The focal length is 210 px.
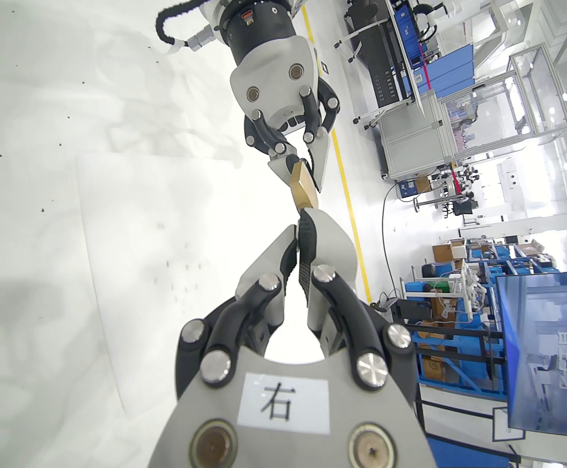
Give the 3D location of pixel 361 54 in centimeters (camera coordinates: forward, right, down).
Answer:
(309.9, 117.0, -256.6)

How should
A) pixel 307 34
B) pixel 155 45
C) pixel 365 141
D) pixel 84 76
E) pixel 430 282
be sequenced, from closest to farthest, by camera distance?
pixel 84 76 < pixel 155 45 < pixel 307 34 < pixel 365 141 < pixel 430 282

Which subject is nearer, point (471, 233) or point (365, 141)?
point (365, 141)

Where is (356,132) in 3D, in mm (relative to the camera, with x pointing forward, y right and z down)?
(2615, 894, -1125)

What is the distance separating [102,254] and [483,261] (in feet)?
20.172

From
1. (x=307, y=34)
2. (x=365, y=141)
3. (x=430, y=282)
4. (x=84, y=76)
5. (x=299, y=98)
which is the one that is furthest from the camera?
(x=430, y=282)

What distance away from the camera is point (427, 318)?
194.1cm

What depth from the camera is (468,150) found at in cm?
234.9

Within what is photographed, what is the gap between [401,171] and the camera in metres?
2.831

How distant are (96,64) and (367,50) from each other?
336.2cm

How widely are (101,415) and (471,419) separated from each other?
3.595m

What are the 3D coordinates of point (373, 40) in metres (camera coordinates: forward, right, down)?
(2.533, 1.119, -2.304)

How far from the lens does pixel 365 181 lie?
100.30 inches

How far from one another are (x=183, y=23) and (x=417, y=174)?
3.401 metres

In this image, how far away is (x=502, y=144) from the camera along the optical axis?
7.126 ft

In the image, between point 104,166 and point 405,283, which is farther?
point 405,283

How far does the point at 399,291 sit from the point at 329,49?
3223mm

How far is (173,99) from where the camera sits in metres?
0.304

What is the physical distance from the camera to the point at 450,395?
7.276ft

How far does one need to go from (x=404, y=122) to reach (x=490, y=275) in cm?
315.5

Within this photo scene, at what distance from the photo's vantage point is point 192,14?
346 mm

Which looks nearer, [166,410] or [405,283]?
[166,410]

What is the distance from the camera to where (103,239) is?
0.734 ft
